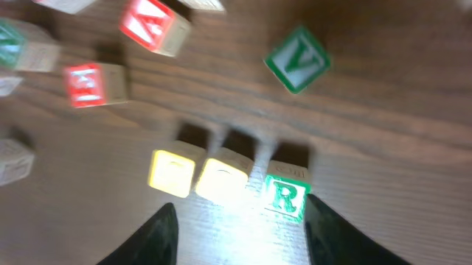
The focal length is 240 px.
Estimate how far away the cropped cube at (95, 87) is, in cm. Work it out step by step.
Real size: about 3.0 cm
Edge pixels: (93, 63), (98, 105)
Size in the image = sqrt((98 - 93)^2 + (105 - 63)^2) = 42 px
Distance = focal length * real size / size in the image = 240 * 3.0 / 42 = 17.1 cm
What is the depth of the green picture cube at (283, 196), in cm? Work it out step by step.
Real size: about 3.7 cm
Edge pixels: (279, 215), (292, 165)
Size in the image = sqrt((292 - 279)^2 + (215 - 165)^2) = 52 px
Distance = focal length * real size / size in the image = 240 * 3.7 / 52 = 17.1 cm
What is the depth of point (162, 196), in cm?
21.4
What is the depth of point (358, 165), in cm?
17.4
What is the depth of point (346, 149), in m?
0.173
